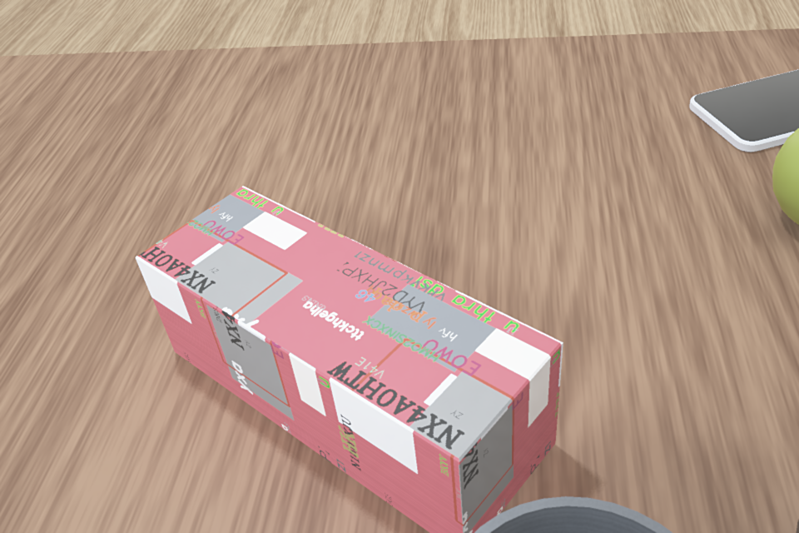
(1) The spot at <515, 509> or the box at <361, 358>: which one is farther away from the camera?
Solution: box at <361, 358>
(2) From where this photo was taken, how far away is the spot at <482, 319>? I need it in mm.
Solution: 327
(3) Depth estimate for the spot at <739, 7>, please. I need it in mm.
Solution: 2186
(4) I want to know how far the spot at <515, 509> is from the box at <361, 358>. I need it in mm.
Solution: 112
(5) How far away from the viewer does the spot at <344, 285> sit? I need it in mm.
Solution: 351
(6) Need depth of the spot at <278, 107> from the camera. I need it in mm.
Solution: 618
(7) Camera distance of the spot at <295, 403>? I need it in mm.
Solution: 350
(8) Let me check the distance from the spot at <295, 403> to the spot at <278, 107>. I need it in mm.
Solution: 332
